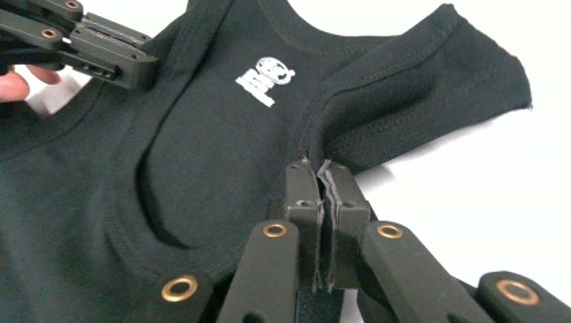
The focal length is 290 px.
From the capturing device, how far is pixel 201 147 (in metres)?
0.153

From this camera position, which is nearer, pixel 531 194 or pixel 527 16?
pixel 531 194

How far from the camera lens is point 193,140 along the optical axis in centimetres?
15.6

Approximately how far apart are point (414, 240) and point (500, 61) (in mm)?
71

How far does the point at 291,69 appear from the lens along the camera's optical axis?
150mm

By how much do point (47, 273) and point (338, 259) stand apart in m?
0.117

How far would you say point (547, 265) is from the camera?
0.093 m

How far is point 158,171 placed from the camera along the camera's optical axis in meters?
0.156

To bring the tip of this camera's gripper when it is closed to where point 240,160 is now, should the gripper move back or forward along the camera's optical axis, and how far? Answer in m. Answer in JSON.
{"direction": "forward", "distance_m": 0.029}

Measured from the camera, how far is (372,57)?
0.361ft

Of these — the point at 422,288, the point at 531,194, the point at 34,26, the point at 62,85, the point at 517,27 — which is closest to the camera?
the point at 422,288

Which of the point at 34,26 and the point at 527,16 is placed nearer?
the point at 527,16

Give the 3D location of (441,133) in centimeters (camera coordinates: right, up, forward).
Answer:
(5.1, 0.9, 9.6)

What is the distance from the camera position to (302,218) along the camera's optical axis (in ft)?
0.250

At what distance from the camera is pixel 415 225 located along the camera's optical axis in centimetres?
11.0

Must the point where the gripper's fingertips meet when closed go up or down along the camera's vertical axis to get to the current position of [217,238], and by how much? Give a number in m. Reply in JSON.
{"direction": "down", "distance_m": 0.023}

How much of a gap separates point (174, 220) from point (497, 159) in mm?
134

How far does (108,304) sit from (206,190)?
59mm

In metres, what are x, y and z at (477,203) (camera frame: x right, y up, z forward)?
(0.069, -0.015, 0.105)

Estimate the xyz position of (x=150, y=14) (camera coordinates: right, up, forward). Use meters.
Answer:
(-0.100, 0.109, 0.215)

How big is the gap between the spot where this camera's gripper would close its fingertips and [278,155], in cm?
2.6

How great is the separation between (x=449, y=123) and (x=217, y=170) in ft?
0.332

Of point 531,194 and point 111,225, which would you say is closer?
point 531,194

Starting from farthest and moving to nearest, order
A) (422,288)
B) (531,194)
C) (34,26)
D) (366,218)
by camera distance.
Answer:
(34,26) → (531,194) → (366,218) → (422,288)

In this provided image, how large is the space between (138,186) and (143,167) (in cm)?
1.2

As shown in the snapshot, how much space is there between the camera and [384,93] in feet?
0.322

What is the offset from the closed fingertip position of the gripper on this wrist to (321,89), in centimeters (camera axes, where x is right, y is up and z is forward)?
(0.6, 3.7, 1.1)
